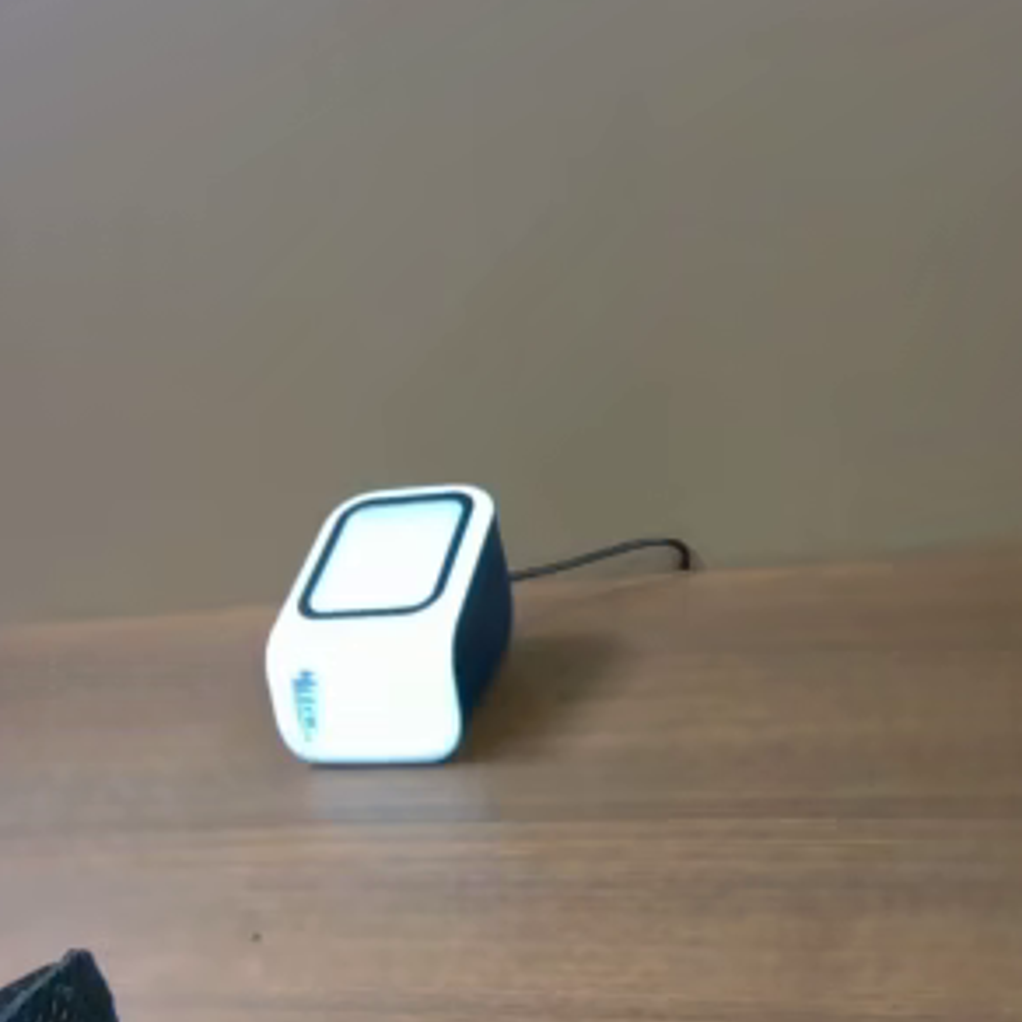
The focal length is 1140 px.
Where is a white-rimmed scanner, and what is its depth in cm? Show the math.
Location: (393, 628)
Endpoints: (278, 624), (509, 624)
Size in the image = 509 − 278 = 231 px
Real size ≈ 10.4 cm
Depth = focal length × real size / size in the image = 1140 × 10.4 / 231 = 51.3 cm
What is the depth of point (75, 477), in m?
0.681
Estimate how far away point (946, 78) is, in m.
0.508
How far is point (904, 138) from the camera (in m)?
0.522
